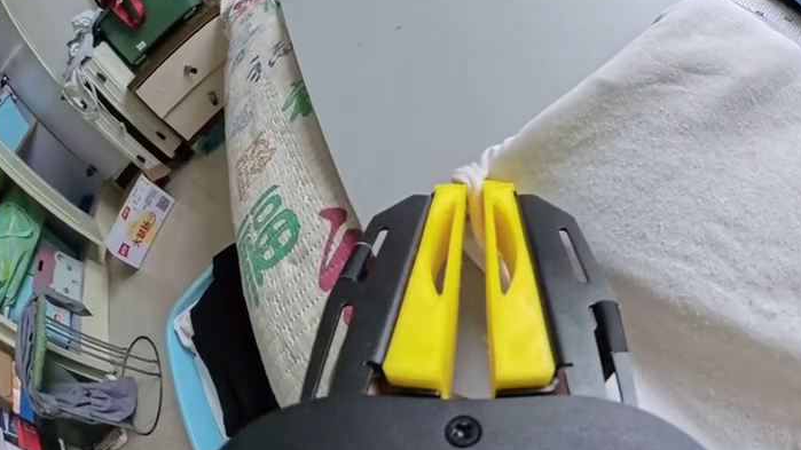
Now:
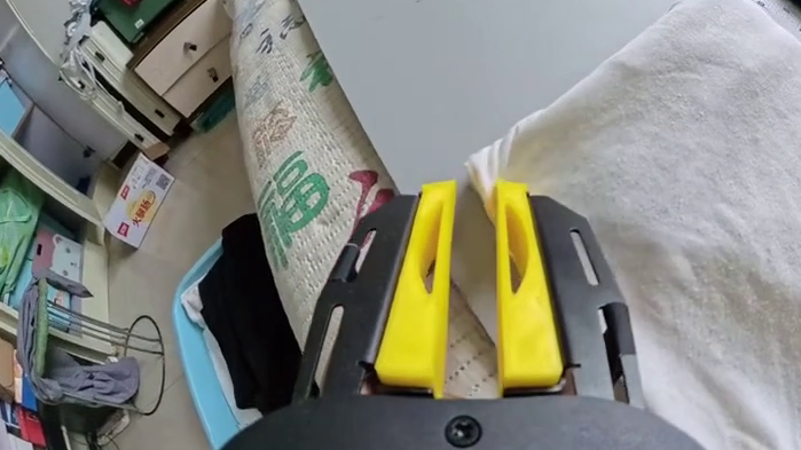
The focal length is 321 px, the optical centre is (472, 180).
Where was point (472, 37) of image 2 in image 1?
[449, 63]
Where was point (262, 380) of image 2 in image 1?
[248, 410]
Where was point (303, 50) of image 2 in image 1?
[287, 79]
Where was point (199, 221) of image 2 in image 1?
[198, 244]
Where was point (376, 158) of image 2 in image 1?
[345, 196]
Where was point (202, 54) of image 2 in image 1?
[202, 77]
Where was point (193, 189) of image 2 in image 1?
[193, 212]
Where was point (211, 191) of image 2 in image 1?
[210, 215]
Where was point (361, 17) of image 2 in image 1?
[343, 45]
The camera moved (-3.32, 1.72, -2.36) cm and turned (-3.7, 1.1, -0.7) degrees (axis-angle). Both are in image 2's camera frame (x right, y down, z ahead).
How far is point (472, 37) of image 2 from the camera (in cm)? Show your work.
Match in image 1: (449, 63)
Lens distortion: too large to triangulate
Depth by eye: about 38.8 cm
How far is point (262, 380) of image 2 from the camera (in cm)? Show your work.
Match in image 1: (248, 410)
Lens distortion: too large to triangulate
Depth by eye: about 45.0 cm
